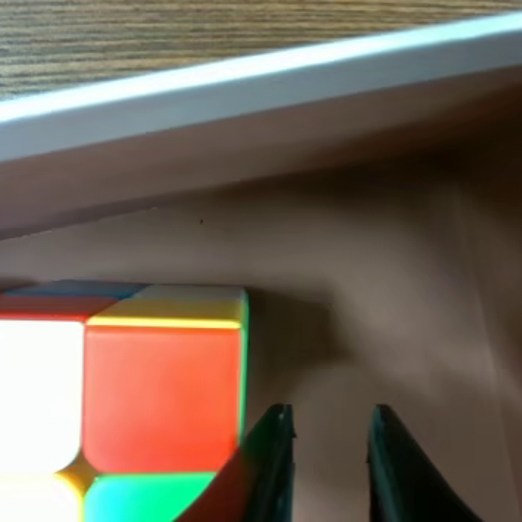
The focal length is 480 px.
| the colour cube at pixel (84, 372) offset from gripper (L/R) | left by 4 cm |
